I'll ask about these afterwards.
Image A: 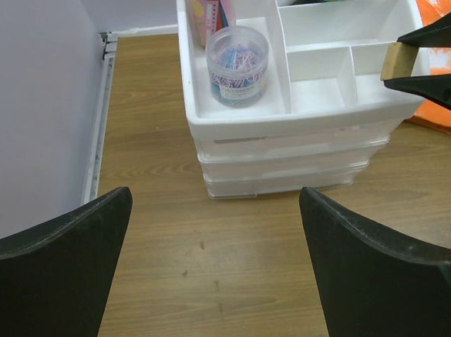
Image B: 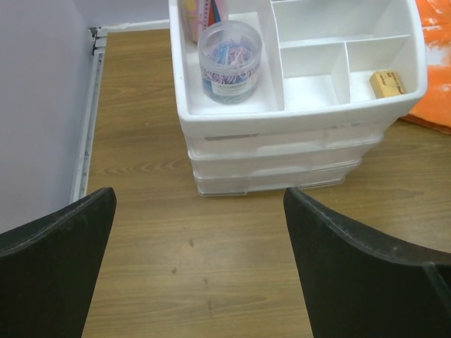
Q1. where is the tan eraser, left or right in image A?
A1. right

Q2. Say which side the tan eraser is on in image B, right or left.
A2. right

